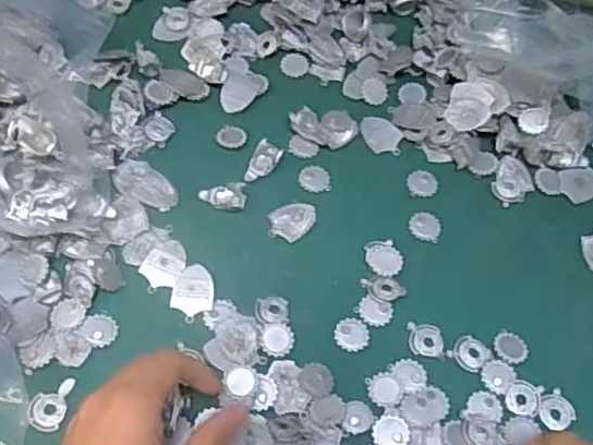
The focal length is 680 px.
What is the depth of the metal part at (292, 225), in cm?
45.6
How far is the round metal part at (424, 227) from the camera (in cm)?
46.3
